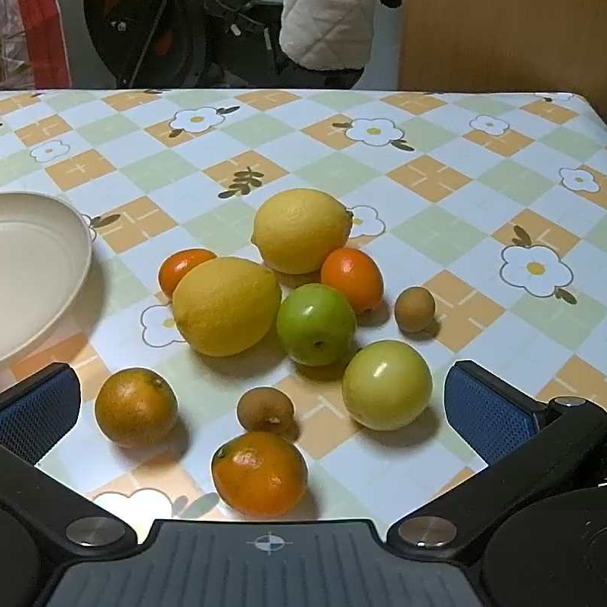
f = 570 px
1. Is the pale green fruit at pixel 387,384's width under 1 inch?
no
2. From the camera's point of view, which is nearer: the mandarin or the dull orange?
mandarin
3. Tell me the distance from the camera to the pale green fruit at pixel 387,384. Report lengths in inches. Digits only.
10.7
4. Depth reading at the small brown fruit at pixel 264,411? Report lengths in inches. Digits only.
11.1
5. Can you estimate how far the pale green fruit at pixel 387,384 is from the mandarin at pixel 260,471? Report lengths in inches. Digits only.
3.1
